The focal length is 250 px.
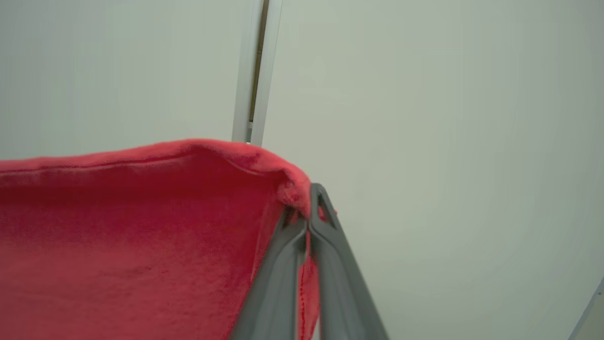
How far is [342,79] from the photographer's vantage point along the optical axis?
60.4 centimetres

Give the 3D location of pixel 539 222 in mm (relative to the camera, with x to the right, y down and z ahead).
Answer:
(618, 136, 630)

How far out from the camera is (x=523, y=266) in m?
0.66

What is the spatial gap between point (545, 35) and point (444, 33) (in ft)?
0.76

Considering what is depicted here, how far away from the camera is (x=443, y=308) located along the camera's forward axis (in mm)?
698

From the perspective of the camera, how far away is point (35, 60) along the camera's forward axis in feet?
2.16

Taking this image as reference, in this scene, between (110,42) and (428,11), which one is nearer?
(428,11)

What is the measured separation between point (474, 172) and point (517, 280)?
0.34m

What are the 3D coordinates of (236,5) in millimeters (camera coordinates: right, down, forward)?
(-158, -399, 595)

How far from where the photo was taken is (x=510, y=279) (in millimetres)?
666

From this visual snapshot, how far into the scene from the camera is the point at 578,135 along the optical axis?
583 mm

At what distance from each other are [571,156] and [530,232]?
21.4cm

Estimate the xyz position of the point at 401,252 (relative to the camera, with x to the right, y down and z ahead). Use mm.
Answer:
(271, 225, 676)

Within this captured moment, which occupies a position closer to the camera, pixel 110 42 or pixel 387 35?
pixel 387 35

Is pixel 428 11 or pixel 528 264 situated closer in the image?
pixel 428 11

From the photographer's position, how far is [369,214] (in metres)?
0.66

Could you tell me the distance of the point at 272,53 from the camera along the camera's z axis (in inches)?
23.94

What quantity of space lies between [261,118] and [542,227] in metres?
0.78

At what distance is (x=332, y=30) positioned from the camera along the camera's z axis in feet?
1.92

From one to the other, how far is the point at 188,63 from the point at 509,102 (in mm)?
792

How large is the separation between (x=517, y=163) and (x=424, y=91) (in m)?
0.30
